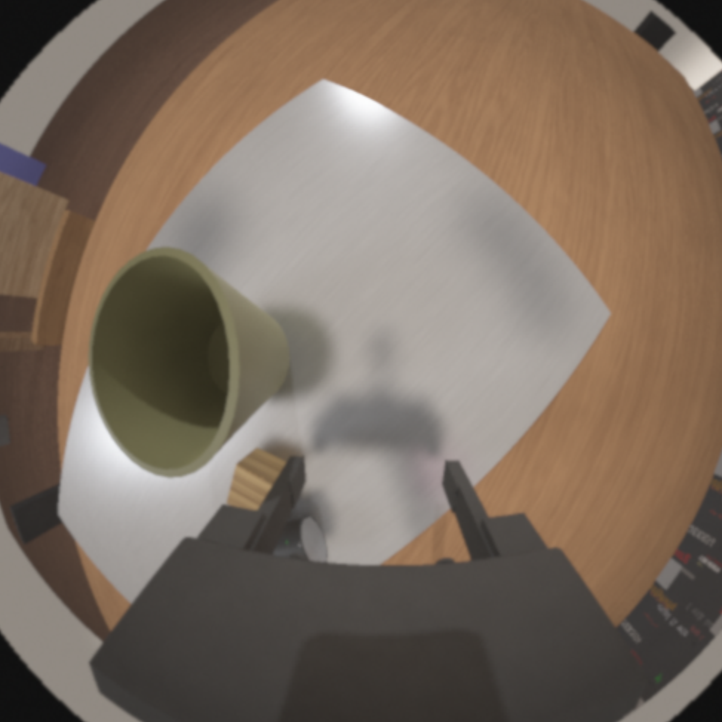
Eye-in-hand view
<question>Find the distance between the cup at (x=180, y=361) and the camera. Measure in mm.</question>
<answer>The cup at (x=180, y=361) sits about 128mm away.</answer>
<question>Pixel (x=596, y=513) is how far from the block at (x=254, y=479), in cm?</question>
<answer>Approximately 23.7cm.</answer>
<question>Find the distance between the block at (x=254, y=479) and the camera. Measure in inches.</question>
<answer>Depth: 5.0in.</answer>
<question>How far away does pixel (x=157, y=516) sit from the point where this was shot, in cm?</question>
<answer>Around 16.4cm.</answer>
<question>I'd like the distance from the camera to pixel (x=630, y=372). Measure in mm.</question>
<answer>The depth is 135mm.</answer>
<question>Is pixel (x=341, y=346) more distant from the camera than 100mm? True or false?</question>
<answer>True</answer>
